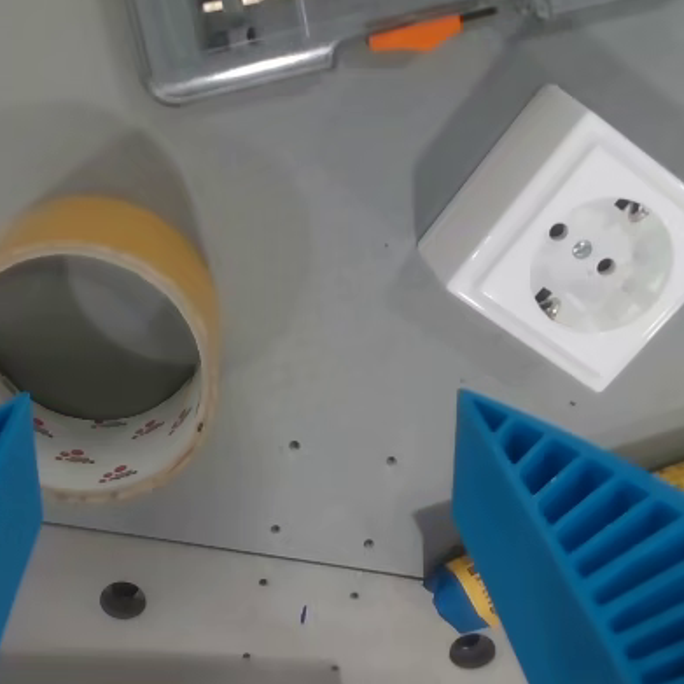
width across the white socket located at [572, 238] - 7.3 centimetres
